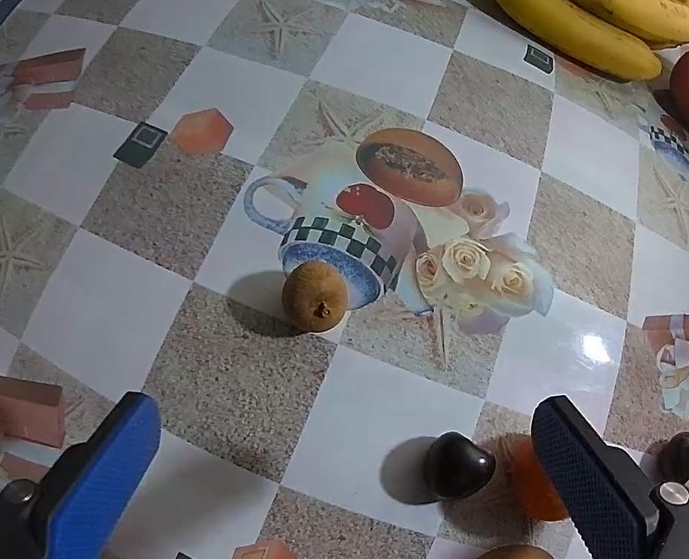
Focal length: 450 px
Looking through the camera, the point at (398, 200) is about 7.9 inches away.
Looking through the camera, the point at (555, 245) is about 8.0 inches away.
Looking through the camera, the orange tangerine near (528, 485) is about 5.6 inches away.
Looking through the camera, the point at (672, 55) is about 10.9 inches away.
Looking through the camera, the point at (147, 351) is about 6.7 inches away.
